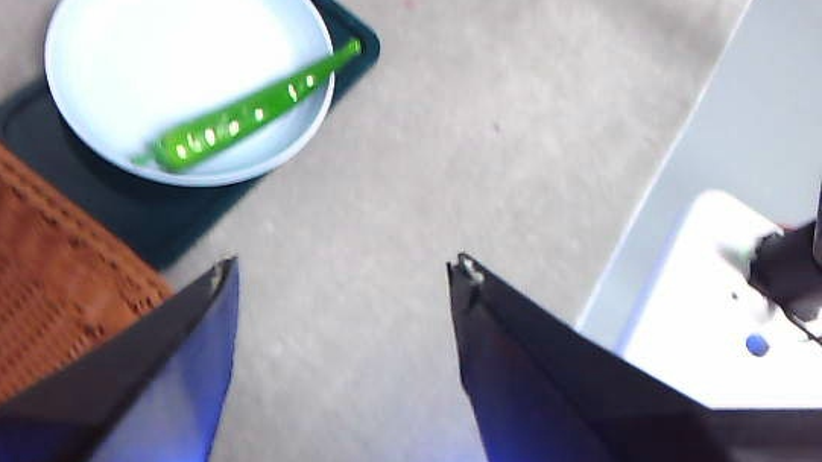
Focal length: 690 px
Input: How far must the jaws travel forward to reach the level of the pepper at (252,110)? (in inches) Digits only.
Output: 14.2
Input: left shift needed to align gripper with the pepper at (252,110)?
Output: yes
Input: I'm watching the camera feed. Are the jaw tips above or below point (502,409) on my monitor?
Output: above
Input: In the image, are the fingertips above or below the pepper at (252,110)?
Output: below
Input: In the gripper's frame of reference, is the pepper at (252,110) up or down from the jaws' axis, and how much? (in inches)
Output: down 3.3
